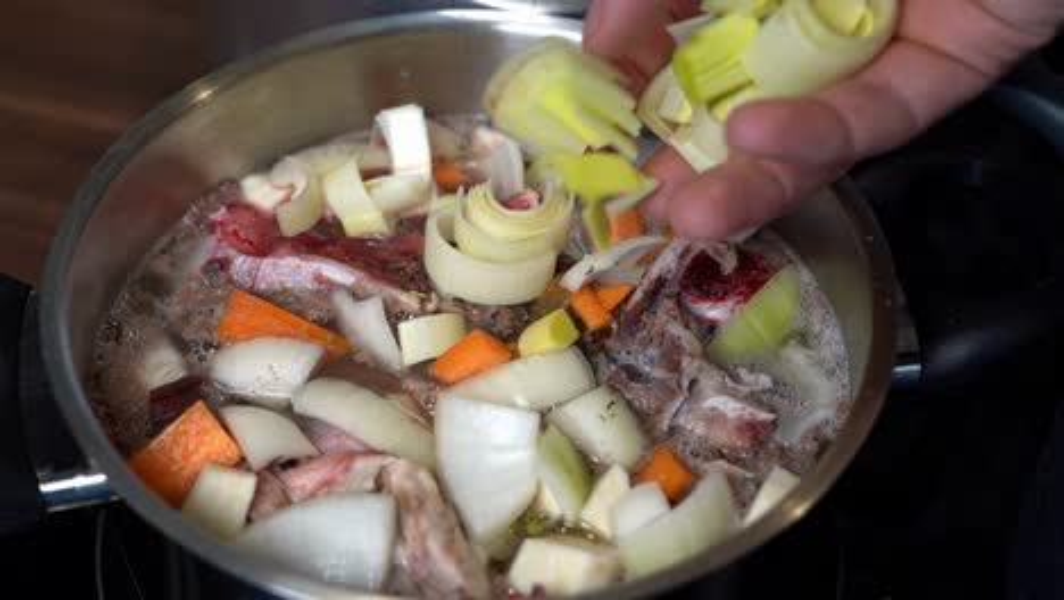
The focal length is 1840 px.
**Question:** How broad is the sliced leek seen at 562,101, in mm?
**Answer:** 33

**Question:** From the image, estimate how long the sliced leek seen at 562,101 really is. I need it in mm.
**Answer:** 47

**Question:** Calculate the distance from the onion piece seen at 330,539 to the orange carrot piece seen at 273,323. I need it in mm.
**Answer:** 92

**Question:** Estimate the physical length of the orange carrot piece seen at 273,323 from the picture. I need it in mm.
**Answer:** 38

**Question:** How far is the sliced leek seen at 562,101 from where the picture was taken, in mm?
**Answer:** 543

